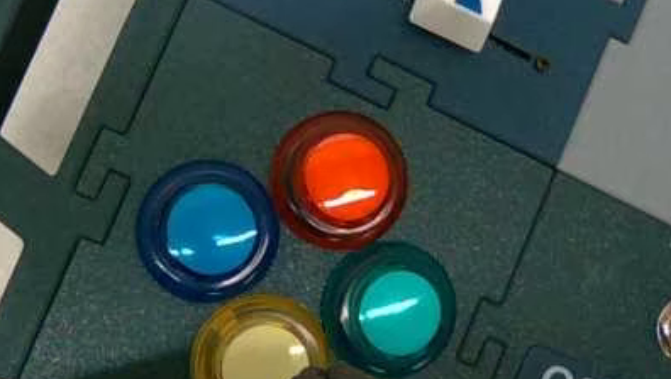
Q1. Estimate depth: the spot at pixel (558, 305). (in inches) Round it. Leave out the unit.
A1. 7

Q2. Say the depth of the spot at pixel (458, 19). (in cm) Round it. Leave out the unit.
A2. 18

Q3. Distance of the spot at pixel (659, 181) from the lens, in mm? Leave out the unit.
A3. 199

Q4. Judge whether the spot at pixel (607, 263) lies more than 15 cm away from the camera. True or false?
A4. True

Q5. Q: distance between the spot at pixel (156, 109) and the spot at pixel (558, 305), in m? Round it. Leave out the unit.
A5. 0.11

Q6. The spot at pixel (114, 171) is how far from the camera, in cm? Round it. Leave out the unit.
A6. 17

